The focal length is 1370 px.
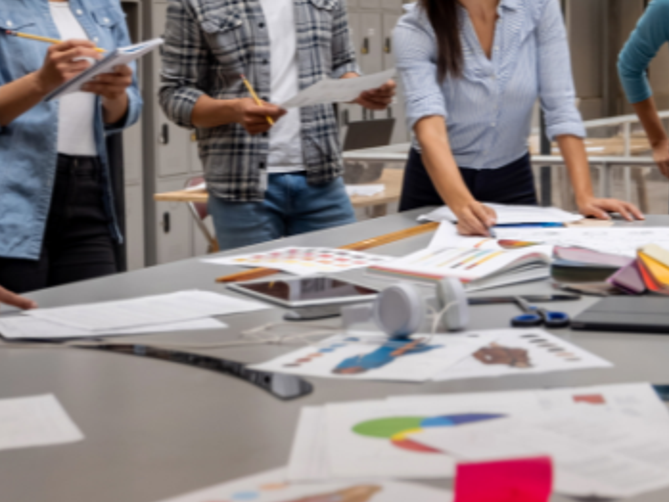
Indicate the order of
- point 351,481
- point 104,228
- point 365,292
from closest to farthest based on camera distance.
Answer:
1. point 351,481
2. point 365,292
3. point 104,228

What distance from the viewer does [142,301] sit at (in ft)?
7.11

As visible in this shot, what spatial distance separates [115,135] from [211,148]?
1.13 ft

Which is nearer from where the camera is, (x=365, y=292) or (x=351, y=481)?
(x=351, y=481)

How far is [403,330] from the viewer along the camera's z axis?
1.83 meters

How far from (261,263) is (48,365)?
0.79 m

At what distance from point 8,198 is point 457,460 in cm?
169

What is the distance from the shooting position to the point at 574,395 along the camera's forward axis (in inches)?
57.1

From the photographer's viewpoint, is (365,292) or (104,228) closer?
(365,292)

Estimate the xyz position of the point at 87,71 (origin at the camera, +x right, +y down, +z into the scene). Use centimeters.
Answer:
(-41, -30, 238)

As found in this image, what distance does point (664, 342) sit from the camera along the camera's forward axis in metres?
1.73

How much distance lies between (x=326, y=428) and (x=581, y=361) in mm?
390

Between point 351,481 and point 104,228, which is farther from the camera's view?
point 104,228

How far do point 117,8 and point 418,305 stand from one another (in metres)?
1.50

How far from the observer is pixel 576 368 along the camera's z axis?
1.59m

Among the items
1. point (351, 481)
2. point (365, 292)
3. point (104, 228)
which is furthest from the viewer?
point (104, 228)

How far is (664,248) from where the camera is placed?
2403mm

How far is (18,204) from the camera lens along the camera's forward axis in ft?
9.04

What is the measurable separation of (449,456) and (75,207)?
69.4 inches

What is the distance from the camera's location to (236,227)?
11.1ft

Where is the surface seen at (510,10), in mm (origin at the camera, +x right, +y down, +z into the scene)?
(421, -577, 3236)

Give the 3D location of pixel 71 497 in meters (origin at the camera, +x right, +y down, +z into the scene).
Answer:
(-0.22, 0.21, 1.23)

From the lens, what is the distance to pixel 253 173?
3.30 meters
